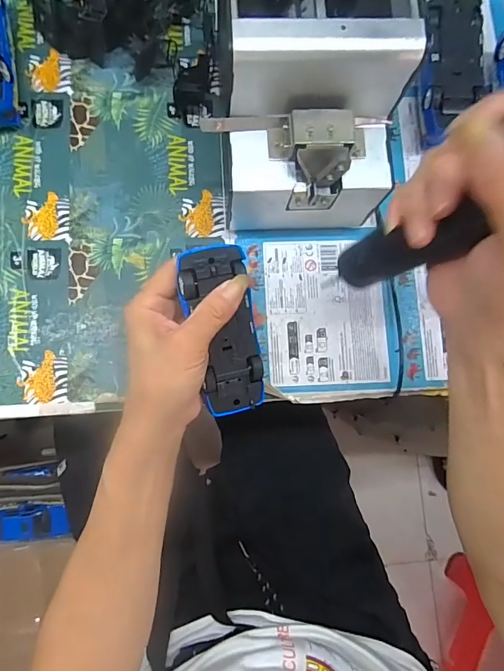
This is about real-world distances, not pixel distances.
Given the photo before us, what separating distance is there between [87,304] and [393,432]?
79.6cm

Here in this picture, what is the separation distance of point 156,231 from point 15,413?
20.1 centimetres

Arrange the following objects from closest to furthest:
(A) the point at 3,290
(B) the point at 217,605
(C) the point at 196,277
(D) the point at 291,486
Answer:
(C) the point at 196,277 < (A) the point at 3,290 < (B) the point at 217,605 < (D) the point at 291,486

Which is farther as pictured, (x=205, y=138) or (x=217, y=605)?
(x=217, y=605)

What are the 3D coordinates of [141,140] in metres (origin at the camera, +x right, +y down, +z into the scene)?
(-0.106, -0.184, 0.391)

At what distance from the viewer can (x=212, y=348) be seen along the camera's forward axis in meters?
0.32

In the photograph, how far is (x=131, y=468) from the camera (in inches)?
11.74

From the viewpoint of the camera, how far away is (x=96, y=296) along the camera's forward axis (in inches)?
14.51

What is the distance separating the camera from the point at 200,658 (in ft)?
1.34

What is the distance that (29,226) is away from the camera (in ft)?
1.21

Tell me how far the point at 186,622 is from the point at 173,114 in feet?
1.69

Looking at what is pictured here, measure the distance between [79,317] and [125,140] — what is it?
0.17m

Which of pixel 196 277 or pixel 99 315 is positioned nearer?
pixel 196 277

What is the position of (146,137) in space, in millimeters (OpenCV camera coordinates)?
(-102, -188, 392)

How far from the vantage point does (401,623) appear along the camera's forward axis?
488 mm

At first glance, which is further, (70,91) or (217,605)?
(217,605)

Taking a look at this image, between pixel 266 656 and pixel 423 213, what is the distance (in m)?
0.39

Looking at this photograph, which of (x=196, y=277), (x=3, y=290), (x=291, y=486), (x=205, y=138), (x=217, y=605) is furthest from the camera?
(x=291, y=486)

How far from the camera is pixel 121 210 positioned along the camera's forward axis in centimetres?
38.1

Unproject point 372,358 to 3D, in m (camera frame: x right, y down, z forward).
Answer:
(0.107, 0.021, 0.385)

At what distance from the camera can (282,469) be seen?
1.753 feet

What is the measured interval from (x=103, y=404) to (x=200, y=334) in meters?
0.13

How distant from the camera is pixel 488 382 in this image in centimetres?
26.5
